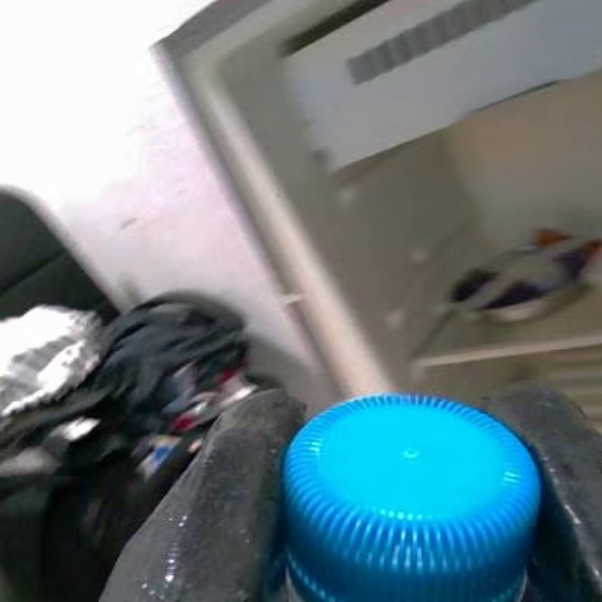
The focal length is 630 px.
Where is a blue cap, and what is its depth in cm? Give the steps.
Location: (414, 493)
Opposite edges: (286, 522), (535, 522)
Apparent size = 535 − 286 = 249 px
Actual size ≈ 2.7 cm
Depth = focal length × actual size / apparent size = 630 × 2.7 / 249 = 6.8 cm
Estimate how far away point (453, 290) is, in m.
0.701
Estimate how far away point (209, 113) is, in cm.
49.3
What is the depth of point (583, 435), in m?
0.075
